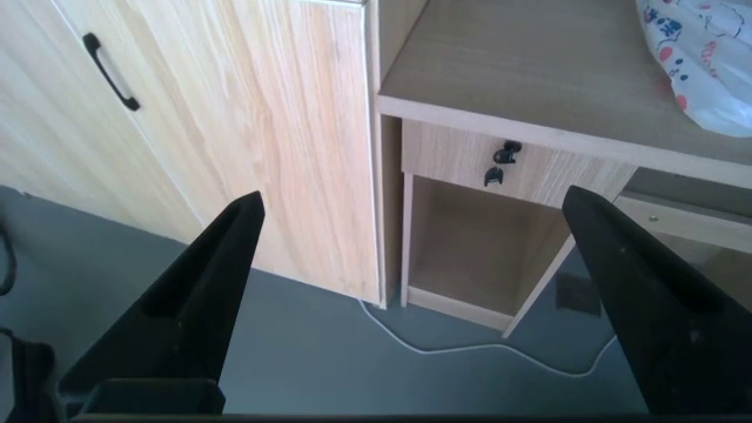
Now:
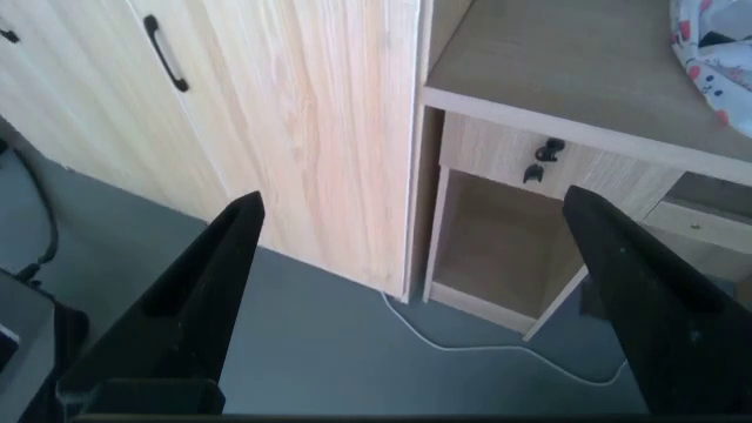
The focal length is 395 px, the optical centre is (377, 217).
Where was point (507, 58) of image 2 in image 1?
[460, 61]
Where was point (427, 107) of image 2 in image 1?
[383, 115]
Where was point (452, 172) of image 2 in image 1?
[416, 178]
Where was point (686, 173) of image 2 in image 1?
[639, 168]
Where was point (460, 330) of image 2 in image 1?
[440, 333]
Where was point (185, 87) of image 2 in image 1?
[135, 106]
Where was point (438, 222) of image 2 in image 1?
[408, 228]
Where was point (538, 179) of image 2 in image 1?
[499, 181]
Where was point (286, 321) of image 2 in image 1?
[263, 337]
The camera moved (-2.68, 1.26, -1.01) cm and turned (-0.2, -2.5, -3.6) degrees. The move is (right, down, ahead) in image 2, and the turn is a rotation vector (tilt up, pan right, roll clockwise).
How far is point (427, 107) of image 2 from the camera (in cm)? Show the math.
In image 1: (383, 115)
Lens distortion: small
With the camera's turn undone = (383, 115) rotated by (0.2, 2.5, 3.6) degrees = (407, 114)
Disparity in x = 407 - 427 = -20 px
Pixels from centre = 407 - 377 = 30 px
Depth = (focal length · move right - pixels from centre · move ahead) / disparity = (395 · (-2.68) - 30 · (-1.01)) / (-20) = (-1058.6 - (-30.3)) / (-20) = -1028.3 / (-20) = 51.4 cm
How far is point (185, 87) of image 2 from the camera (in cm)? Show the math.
In image 1: (135, 106)
Lens distortion: small
With the camera's turn undone = (135, 106) rotated by (0.2, 2.5, 3.6) degrees = (165, 93)
Disparity in x = 165 - 185 = -20 px
Pixels from centre = 165 - 377 = -212 px
Depth = (focal length · move right - pixels from centre · move ahead) / disparity = (395 · (-2.68) - (-212) · (-1.01)) / (-20) = (-1058.6 - 214.12) / (-20) = -1272.72 / (-20) = 63.6 cm
